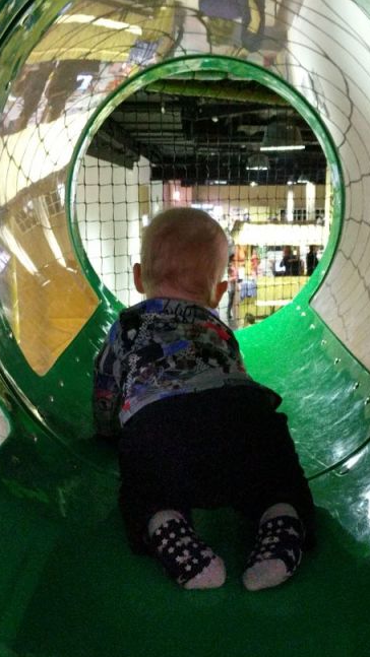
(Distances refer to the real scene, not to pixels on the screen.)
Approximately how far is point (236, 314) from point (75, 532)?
15.5 ft

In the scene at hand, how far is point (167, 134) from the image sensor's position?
5440mm

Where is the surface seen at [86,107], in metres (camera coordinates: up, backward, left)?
(0.73, -2.92, 0.33)

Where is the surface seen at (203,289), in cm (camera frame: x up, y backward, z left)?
(8, -179, -4)

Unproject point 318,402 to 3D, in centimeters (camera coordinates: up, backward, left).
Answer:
(-19, -217, -34)

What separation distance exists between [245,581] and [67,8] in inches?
52.8

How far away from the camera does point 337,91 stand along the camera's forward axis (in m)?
2.62

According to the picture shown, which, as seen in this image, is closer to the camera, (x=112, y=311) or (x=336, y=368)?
(x=336, y=368)

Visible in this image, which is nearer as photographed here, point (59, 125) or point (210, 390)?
point (210, 390)

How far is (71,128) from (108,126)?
2.26 meters

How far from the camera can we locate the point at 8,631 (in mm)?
1078

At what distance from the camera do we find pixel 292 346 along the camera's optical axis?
2856 millimetres

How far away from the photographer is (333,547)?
4.43 feet

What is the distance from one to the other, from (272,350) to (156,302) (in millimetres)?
1239

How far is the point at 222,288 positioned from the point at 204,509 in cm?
54

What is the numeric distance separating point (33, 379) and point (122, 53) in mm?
1327

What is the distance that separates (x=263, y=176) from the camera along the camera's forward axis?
5.91 m

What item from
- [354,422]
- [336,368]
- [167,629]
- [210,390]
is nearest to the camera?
[167,629]

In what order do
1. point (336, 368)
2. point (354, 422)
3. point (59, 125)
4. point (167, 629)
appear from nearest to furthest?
point (167, 629) < point (354, 422) < point (336, 368) < point (59, 125)

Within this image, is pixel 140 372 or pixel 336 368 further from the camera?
pixel 336 368

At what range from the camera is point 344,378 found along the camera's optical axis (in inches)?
87.4

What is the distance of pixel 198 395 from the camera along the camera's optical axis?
1.48m

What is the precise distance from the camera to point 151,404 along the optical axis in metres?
1.48
